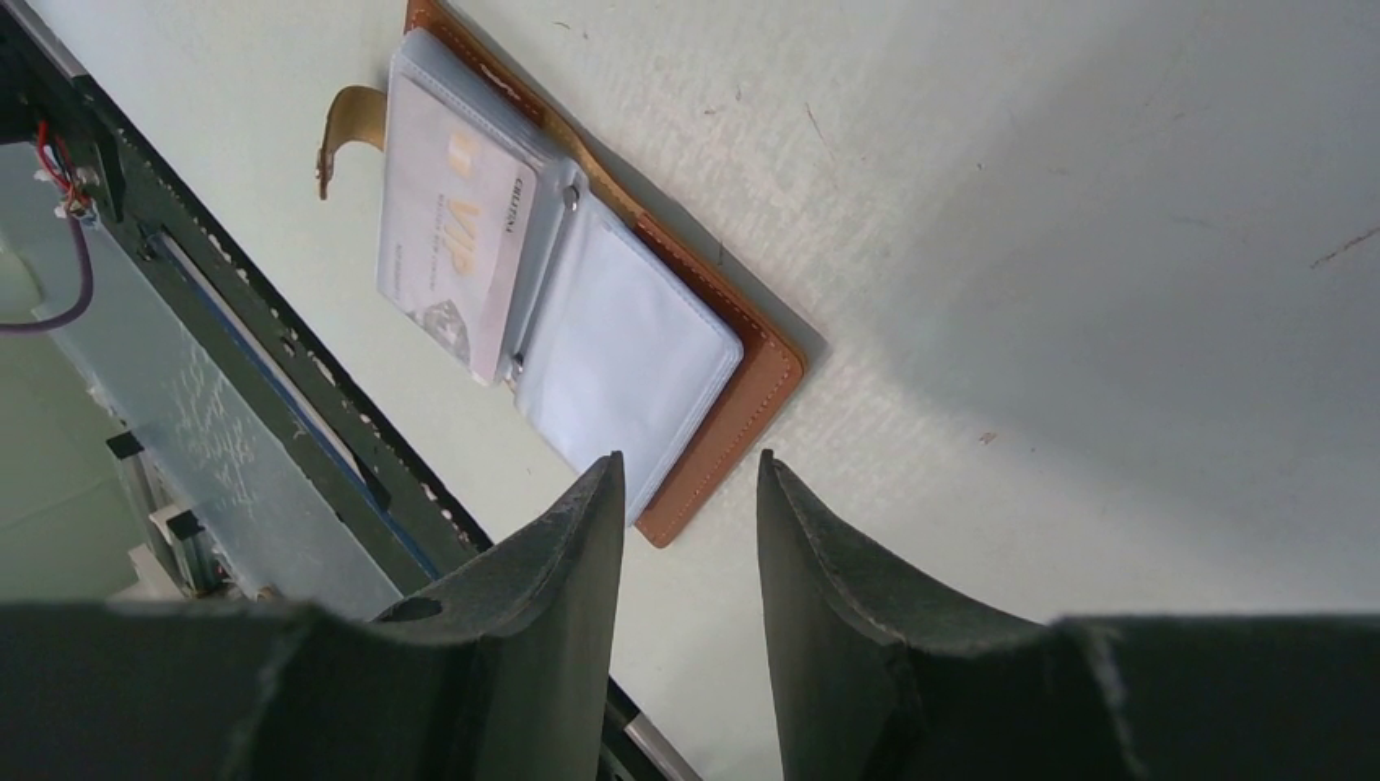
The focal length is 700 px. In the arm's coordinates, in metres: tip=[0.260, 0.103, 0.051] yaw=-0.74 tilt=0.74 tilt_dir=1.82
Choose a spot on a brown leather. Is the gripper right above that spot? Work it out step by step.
Brown leather: pixel (768, 375)
Going straight down, the gripper lands at: (778, 400)
Offset right in the image: about -0.003 m
Offset up in the image: about 0.007 m
Image right, in the arm's axes = (cos(yaw), sin(yaw)) = (cos(-0.74), sin(-0.74)) = (0.738, -0.674)
Image up, in the arm's axes = (-sin(yaw), cos(yaw)) = (0.674, 0.738)
Move = offset right * image right + offset up * image up = -0.003 * (0.738, -0.674) + 0.007 * (0.674, 0.738) = (0.003, 0.007) m
New position = tip + move = (0.260, 0.103) + (0.003, 0.007) = (0.263, 0.110) m
Length of the move = sqrt(0.003^2 + 0.007^2) = 0.008 m
Lined up (within 0.02 m)? 0.008 < 0.02, so yes
